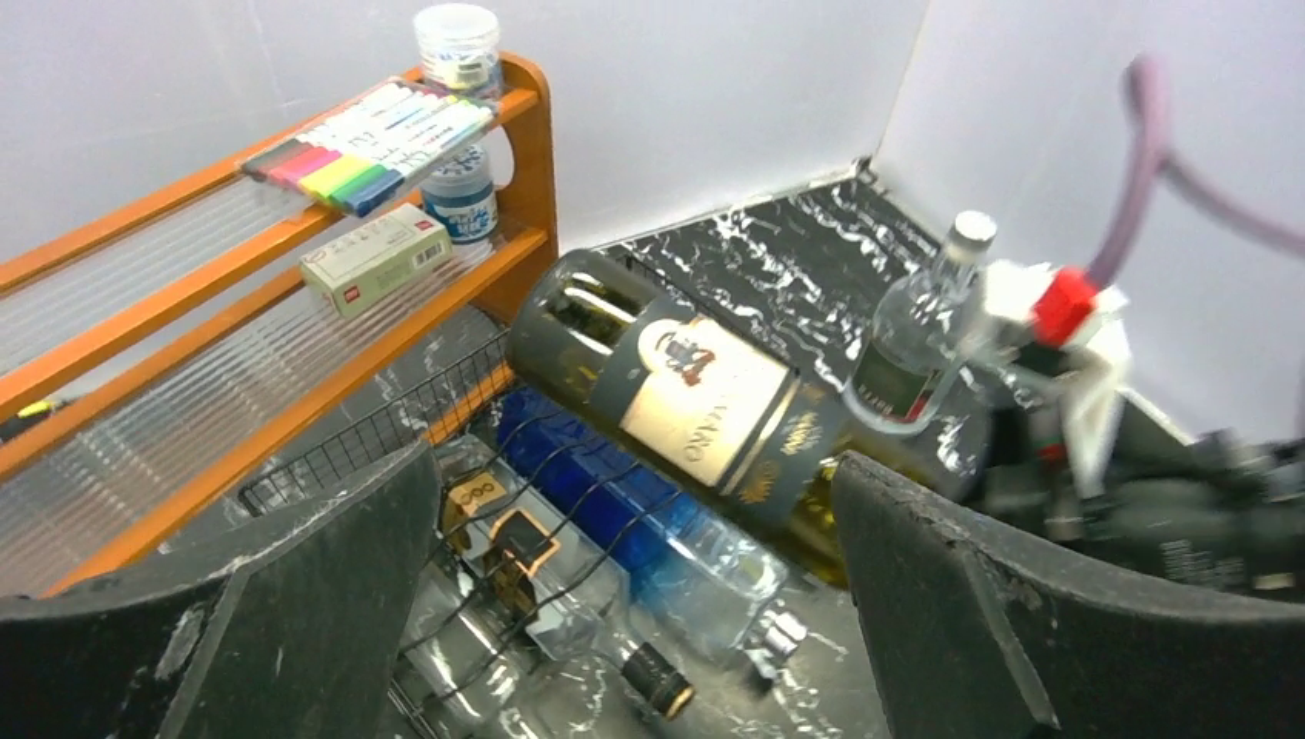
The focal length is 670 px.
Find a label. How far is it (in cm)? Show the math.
Pixel: (894, 388)
Edges: (856, 367), (927, 401)
Apparent span = √((927 − 856)² + (401 − 367)²) = 79 px
Actual span ≈ 7.1 cm
Depth = focal length × actual span / apparent span = 670 × 7.1 / 79 = 60.2 cm
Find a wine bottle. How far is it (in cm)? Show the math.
Pixel: (740, 430)
Edges: (669, 476), (756, 348)
Apparent span = √((756 − 669)² + (476 − 348)²) = 155 px
Actual span ≈ 7.7 cm
Depth = focal length × actual span / apparent span = 670 × 7.7 / 155 = 33.3 cm
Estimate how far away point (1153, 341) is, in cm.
73.1
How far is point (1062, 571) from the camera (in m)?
0.077
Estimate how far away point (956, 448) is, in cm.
67.1
